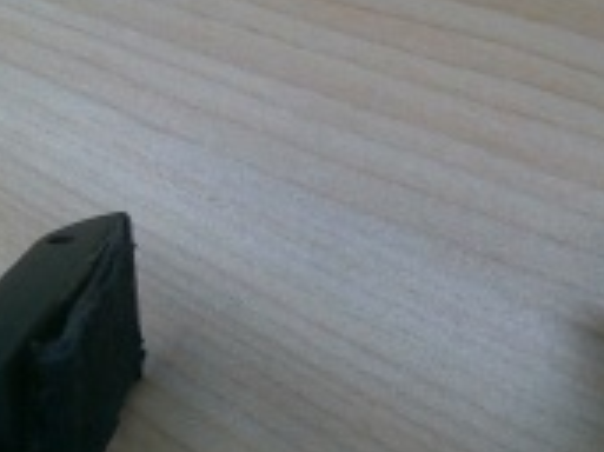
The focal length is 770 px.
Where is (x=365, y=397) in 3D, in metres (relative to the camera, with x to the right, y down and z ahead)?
(0.009, 0.023, 0.103)

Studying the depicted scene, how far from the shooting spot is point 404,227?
4.52 inches

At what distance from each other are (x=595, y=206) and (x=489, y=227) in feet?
0.056

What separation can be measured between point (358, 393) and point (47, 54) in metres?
0.079

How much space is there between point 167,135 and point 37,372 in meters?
0.065

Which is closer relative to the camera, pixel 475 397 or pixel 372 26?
pixel 475 397

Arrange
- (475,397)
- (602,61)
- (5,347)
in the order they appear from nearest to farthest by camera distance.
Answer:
1. (5,347)
2. (475,397)
3. (602,61)

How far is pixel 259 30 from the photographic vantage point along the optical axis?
0.442 ft

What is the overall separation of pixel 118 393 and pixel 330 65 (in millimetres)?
70

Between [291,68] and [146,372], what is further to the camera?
[291,68]

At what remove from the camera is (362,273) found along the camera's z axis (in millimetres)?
111

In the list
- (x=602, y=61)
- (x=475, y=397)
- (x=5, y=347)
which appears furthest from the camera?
(x=602, y=61)

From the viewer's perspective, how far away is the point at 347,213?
11.6 centimetres

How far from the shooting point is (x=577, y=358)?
104 mm

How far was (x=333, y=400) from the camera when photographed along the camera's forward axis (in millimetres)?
103

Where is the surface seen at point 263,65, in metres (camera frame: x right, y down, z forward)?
(-0.007, -0.027, 0.131)

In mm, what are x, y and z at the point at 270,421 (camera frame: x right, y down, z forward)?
(-4, 26, 102)

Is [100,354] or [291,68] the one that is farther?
[291,68]

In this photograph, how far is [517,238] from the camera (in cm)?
11.3

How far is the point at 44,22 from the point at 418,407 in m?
0.093

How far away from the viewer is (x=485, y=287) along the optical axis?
11.0 cm

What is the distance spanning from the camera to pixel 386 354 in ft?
0.346

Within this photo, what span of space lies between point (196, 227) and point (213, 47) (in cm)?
3.5
